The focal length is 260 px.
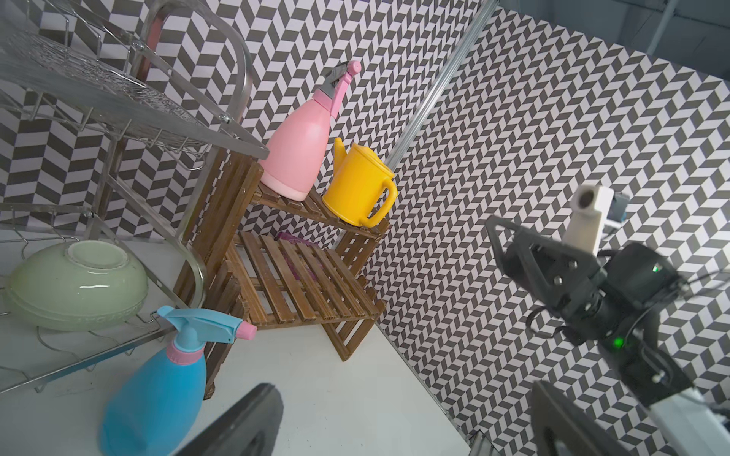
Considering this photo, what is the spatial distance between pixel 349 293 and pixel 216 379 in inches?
9.96

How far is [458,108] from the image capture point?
80.6cm

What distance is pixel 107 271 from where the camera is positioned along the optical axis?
0.28 metres

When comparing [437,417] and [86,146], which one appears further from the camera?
[437,417]

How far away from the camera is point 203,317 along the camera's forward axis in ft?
0.77

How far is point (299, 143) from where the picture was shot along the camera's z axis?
0.34 meters

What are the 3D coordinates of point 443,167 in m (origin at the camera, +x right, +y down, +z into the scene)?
(0.212, -0.208, 0.816)

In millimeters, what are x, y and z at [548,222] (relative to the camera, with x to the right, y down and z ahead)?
(437, -35, 655)

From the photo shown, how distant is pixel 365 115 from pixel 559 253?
24.40 inches

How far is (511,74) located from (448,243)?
1.613 feet

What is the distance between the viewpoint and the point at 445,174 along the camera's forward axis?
2.667 ft

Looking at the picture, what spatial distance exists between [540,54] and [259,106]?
74.6 cm

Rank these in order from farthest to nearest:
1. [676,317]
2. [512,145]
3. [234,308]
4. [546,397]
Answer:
[512,145]
[676,317]
[234,308]
[546,397]

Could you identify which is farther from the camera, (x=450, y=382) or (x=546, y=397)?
(x=450, y=382)

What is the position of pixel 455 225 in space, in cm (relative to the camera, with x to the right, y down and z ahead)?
(24.0, -3.3, 78.4)

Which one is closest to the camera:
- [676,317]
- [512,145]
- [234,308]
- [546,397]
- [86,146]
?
[546,397]

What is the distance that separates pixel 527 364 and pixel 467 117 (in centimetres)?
68.0

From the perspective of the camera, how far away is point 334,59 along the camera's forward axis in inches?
23.24

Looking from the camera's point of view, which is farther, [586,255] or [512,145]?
[512,145]

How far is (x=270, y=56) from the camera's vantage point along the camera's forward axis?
0.50m

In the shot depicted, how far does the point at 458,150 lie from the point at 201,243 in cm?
71.4

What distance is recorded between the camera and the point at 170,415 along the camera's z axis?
0.821 ft

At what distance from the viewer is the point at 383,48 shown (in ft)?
2.16
